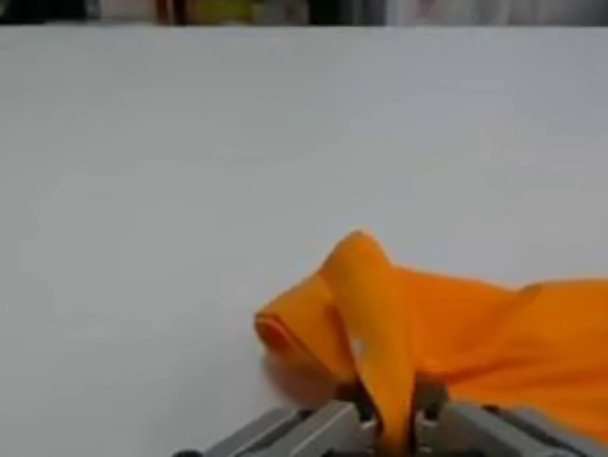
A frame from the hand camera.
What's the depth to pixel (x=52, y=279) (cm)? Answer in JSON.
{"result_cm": 30.4}
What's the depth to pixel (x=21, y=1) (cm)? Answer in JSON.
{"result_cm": 175.5}
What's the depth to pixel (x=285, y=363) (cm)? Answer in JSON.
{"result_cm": 25.9}
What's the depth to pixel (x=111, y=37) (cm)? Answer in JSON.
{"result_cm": 58.4}
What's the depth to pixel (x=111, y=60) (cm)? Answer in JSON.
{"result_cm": 54.2}
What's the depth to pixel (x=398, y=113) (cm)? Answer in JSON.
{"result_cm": 45.4}
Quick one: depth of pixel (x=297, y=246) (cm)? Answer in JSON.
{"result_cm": 32.2}
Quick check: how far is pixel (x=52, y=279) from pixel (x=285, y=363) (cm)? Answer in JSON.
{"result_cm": 11.6}
